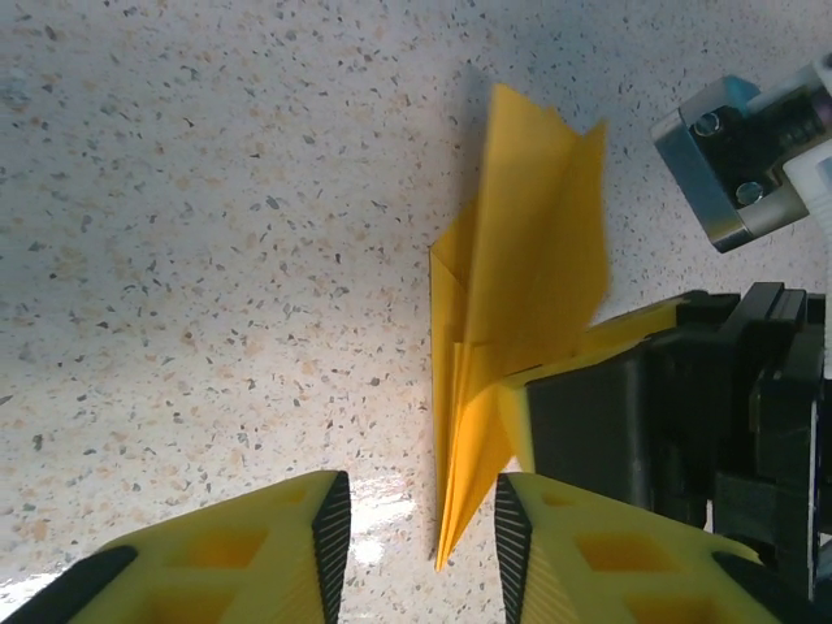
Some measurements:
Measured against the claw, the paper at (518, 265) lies right.
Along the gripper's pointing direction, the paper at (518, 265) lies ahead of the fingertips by 6 in.
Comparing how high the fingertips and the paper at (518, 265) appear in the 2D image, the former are lower.
